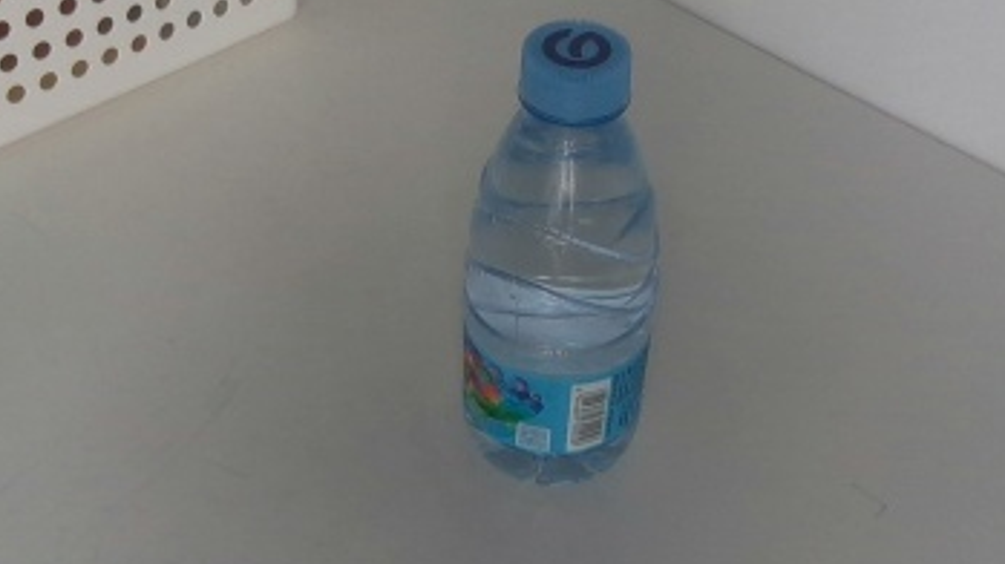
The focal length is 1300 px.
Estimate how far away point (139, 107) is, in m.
0.63
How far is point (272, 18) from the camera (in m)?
0.67
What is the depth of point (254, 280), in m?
0.55
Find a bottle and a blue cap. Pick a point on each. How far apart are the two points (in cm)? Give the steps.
Bottle: pixel (562, 289), depth ≈ 40.2 cm
Blue cap: pixel (574, 50), depth ≈ 37.7 cm
Difference in the image plane ≈ 6.7 cm
Depth difference = 40.2 − 37.7 = 2.5 cm
Straight-line distance = √(difference in the image plane² + depth difference²) = √(6.7² + 2.5²) = 7.2 cm
